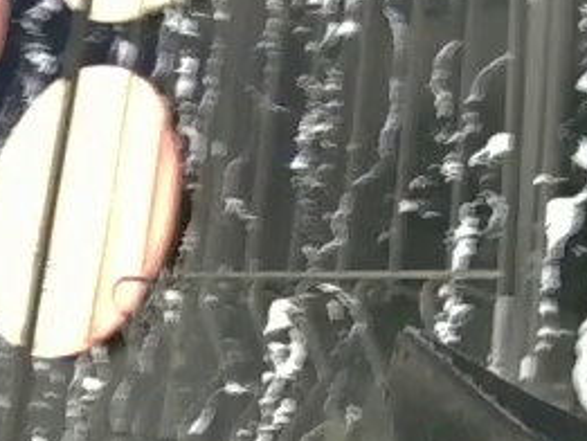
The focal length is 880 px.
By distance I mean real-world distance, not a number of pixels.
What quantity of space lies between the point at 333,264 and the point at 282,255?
3.5 cm

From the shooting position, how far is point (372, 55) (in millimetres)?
496

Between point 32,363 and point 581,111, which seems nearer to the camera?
point 581,111

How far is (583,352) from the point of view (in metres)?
0.39

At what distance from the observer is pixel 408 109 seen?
0.47m

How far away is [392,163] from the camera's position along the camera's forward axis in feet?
1.54

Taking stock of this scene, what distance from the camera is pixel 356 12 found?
510mm

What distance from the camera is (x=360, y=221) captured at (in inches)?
18.62

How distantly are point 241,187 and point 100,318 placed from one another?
13.1 cm

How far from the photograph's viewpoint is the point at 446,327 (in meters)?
0.43

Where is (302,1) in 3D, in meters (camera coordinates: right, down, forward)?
(0.004, -0.132, 0.537)

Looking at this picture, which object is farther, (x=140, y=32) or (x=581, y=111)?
(x=140, y=32)

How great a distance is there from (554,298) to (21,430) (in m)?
0.38

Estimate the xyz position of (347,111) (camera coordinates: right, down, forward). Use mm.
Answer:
(28, -60, 496)

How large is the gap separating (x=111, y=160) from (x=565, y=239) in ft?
1.03

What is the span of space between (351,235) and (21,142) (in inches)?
12.44

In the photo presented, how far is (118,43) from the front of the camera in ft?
2.09

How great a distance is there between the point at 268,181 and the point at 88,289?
154mm

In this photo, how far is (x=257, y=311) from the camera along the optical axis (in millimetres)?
500

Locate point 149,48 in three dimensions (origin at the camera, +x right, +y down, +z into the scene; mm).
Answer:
(-102, -121, 614)
